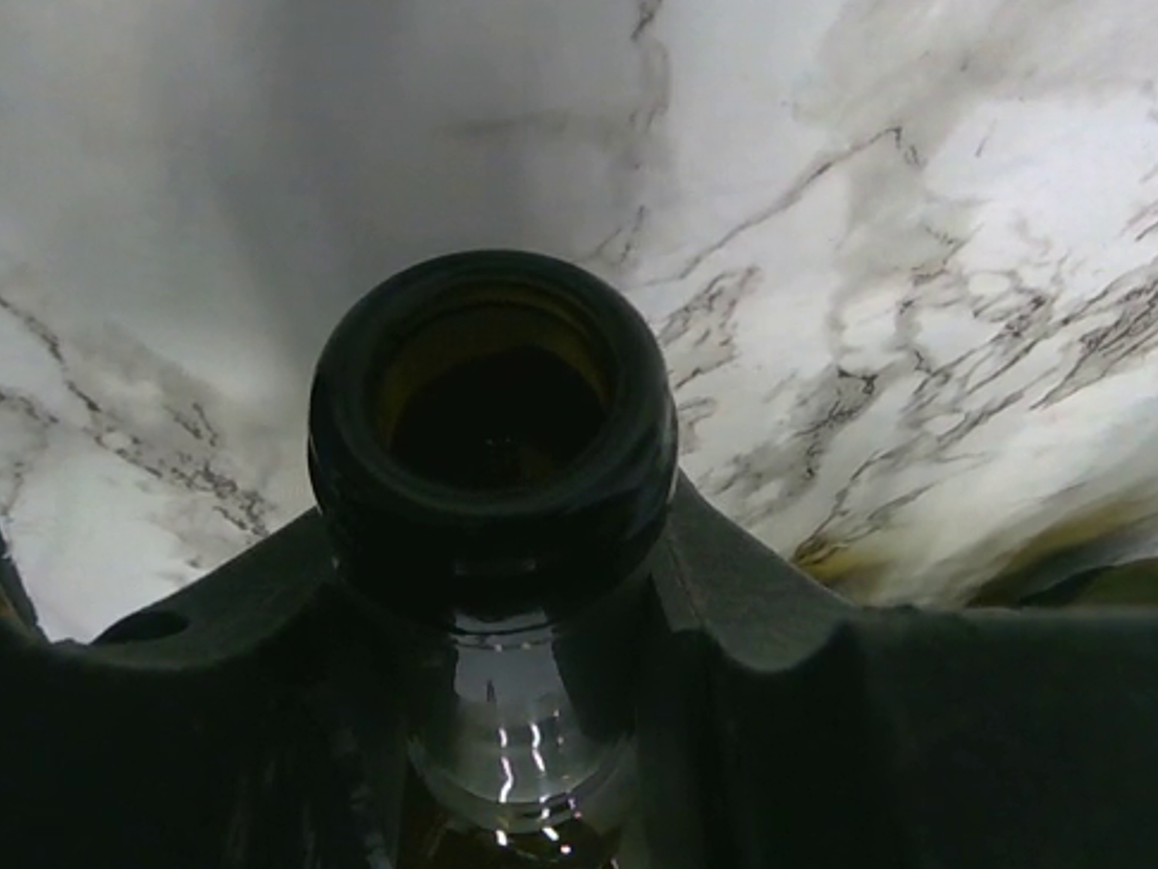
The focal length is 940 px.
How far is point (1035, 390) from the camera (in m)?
0.195
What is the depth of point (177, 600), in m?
0.080
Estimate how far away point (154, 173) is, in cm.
10.9
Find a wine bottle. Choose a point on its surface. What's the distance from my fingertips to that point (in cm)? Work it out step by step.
Where the fingertips would meet: at (531, 440), depth: about 14.9 cm
Wine bottle: at (495, 423), depth: about 11.8 cm
Ahead = object depth - fingertip depth = 11.8 - 14.9 = -3.1 cm
Right of the fingertips: about -0.3 cm
Down from the fingertips: about -0.6 cm
Total distance = sqrt(ahead^2 + right^2 + down^2) = sqrt((-3.1)^2 + (-0.3)^2 + (-0.6)^2) = 3.2 cm
